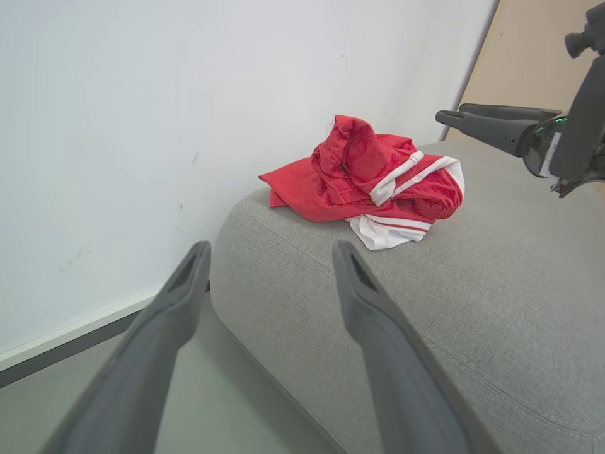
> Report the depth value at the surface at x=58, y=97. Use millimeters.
~339 mm
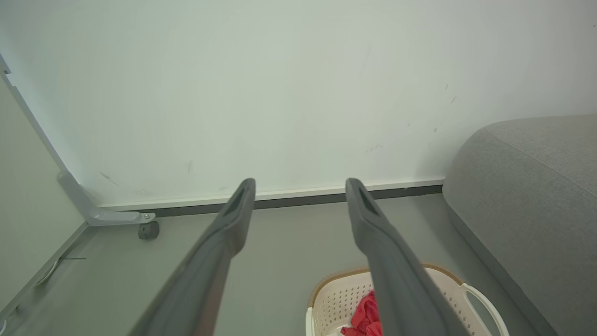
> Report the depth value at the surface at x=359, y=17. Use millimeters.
~499 mm
